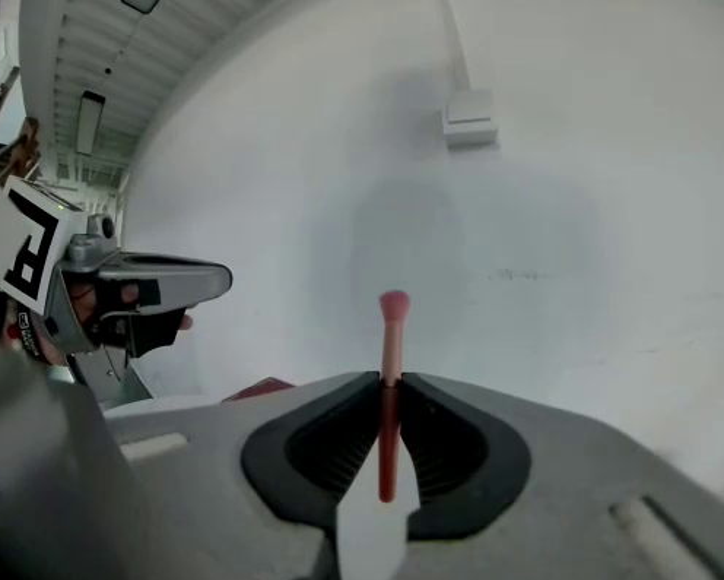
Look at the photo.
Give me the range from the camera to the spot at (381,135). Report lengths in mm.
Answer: 353mm
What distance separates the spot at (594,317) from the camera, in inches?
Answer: 9in
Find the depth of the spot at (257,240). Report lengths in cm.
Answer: 53cm
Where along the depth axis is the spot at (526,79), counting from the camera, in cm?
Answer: 21cm
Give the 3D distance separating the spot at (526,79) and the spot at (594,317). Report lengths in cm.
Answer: 42cm
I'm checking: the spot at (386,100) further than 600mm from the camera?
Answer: No
